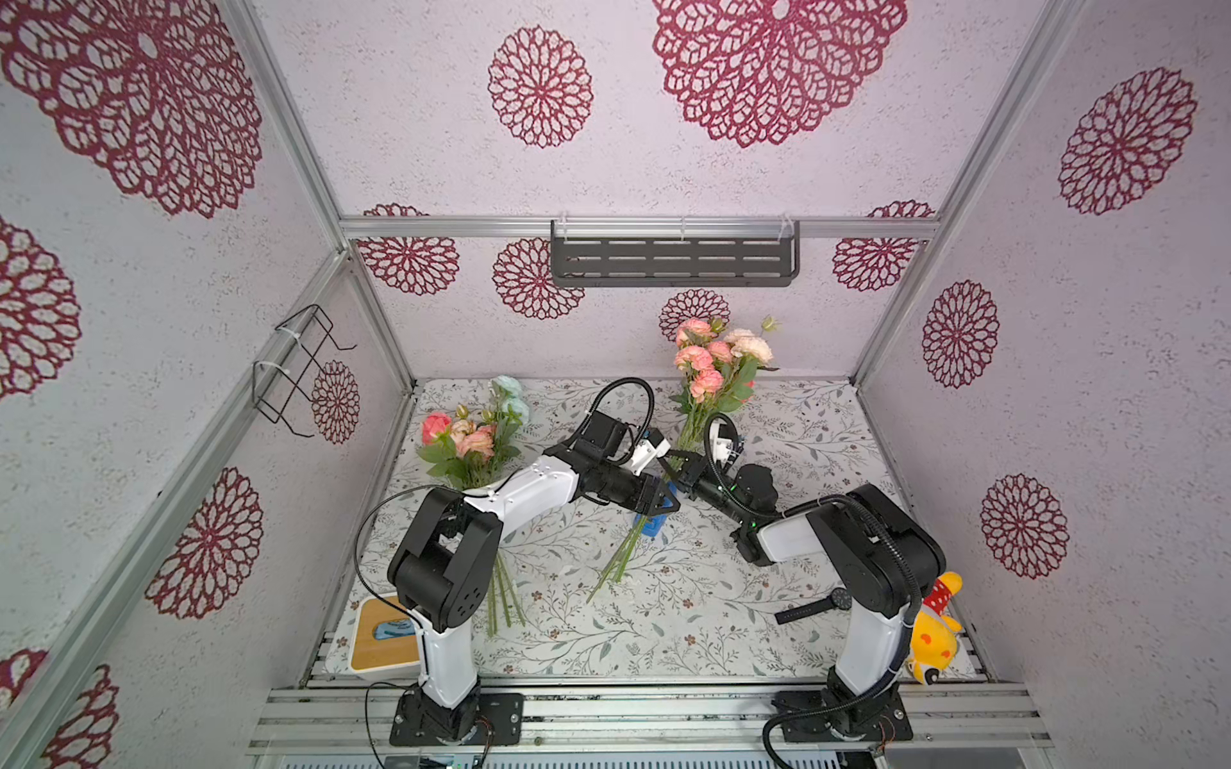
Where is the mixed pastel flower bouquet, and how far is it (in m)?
(468, 449), 1.009 m
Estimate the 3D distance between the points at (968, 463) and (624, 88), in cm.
92.4
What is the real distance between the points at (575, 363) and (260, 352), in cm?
67.5
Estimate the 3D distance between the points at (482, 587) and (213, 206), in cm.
65.5
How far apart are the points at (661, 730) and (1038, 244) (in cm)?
97.7
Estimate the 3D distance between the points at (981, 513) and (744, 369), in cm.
51.1
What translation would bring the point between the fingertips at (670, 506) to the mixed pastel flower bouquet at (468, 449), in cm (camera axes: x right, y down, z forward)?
-41.0, -9.6, 14.4
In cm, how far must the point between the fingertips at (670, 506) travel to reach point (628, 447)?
14.3
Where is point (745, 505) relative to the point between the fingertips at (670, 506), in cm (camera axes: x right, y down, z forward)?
10.3, -2.1, -11.4
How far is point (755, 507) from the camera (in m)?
0.748
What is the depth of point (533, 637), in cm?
84.0
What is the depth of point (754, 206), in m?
0.938
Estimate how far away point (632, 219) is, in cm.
93.8
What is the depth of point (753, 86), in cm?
78.1
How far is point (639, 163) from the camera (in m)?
0.869
